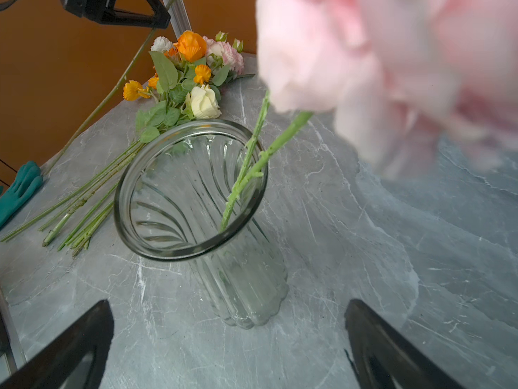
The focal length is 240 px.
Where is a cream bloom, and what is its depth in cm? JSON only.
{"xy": [202, 95], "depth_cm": 47.3}
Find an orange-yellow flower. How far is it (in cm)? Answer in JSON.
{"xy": [191, 44], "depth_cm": 51.9}
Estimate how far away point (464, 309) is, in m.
0.246
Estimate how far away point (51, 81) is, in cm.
59.6
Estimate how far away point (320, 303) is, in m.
0.280
